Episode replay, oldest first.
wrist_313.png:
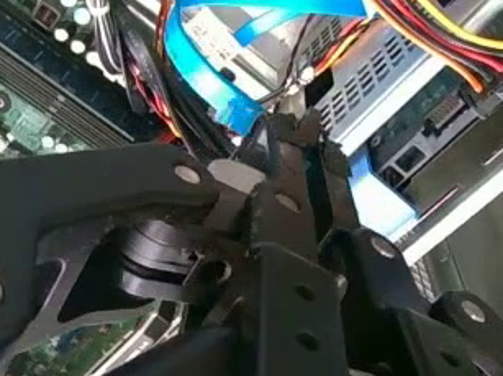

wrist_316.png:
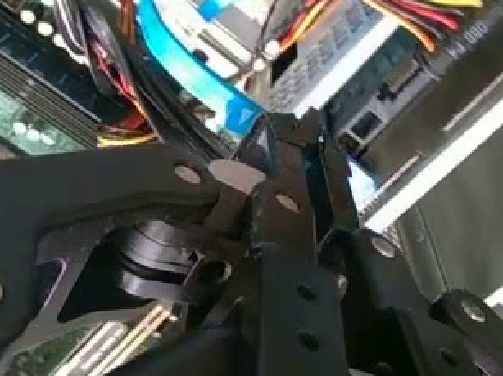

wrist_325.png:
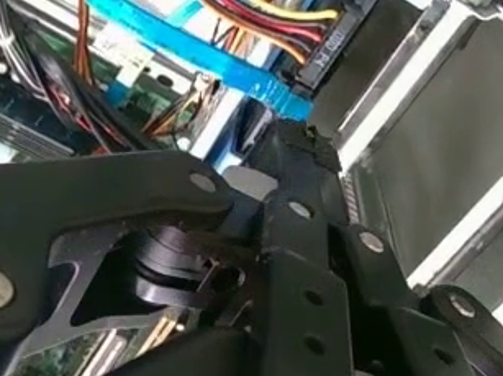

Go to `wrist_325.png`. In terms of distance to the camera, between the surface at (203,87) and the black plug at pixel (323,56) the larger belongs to the surface at (203,87).
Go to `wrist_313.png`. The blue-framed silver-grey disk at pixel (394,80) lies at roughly 0.191 m from the camera.
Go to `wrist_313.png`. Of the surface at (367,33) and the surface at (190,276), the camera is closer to the surface at (190,276).
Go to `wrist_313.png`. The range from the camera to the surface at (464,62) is 0.169 m.
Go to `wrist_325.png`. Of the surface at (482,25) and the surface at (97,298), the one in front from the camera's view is the surface at (97,298).
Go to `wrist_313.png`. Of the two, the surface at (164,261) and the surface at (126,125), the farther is the surface at (126,125).
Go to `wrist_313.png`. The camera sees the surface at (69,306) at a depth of 0.099 m.
